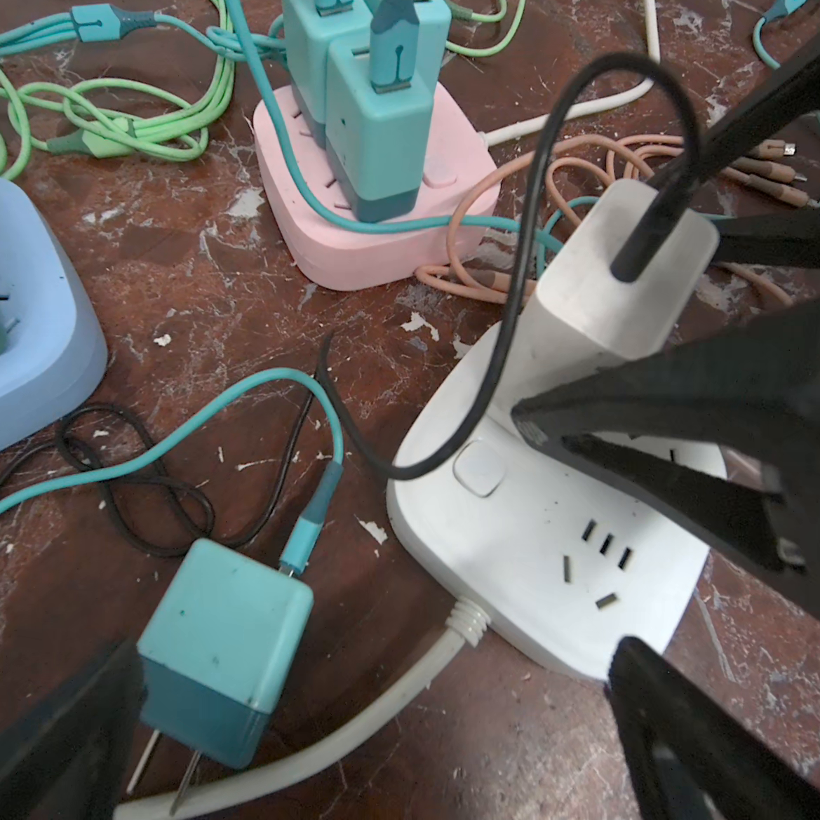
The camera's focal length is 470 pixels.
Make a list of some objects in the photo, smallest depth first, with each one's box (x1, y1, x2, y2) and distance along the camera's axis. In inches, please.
1. teal charger: [137, 539, 313, 769]; 5.1 in
2. white power strip: [387, 328, 725, 680]; 5.7 in
3. teal charger: [325, 31, 433, 222]; 6.3 in
4. pink power strip: [253, 85, 499, 290]; 7.6 in

